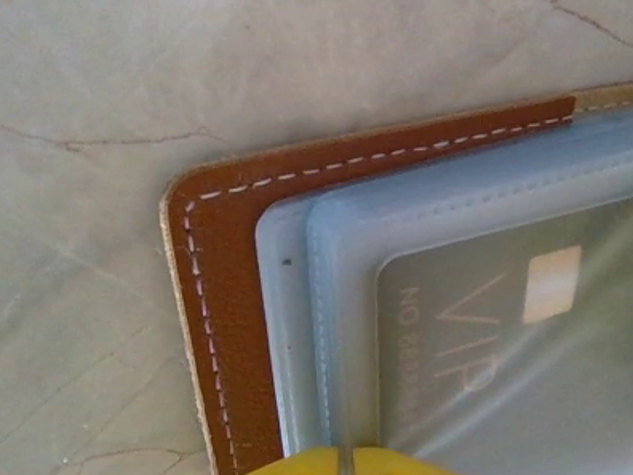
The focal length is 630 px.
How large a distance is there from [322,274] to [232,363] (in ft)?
0.063

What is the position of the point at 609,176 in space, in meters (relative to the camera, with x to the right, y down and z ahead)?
(0.039, -0.008, 0.082)

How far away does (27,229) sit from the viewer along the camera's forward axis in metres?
0.069

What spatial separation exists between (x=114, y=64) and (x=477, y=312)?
56mm

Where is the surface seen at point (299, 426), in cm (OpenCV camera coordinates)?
(-0.2, 2.7, 9.0)

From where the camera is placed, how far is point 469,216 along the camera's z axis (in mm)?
78

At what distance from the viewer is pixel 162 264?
0.255 feet

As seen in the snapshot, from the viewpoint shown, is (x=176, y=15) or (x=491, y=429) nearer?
(x=176, y=15)

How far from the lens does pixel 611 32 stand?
0.086 metres

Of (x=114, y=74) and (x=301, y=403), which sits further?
(x=301, y=403)

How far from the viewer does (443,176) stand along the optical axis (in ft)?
0.257

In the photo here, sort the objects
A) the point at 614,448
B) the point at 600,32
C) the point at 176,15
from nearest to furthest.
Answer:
the point at 176,15, the point at 600,32, the point at 614,448

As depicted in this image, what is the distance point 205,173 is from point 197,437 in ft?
0.140

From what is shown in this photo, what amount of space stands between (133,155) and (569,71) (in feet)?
0.197

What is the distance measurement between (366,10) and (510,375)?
0.058 metres

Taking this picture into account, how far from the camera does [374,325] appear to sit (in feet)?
0.263

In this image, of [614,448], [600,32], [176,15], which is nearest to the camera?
[176,15]

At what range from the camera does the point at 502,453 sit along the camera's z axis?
4.02 inches

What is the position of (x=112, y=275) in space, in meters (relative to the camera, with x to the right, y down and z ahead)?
(-0.024, 0.005, 0.076)

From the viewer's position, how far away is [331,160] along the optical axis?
7.7cm

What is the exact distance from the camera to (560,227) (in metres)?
0.085
